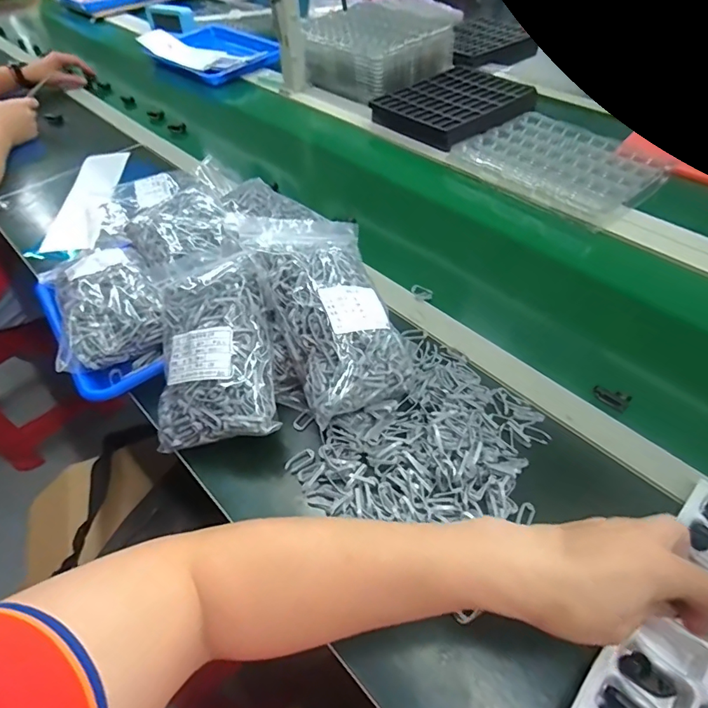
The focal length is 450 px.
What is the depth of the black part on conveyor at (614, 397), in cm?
48.3
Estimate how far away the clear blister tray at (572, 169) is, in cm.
76.0
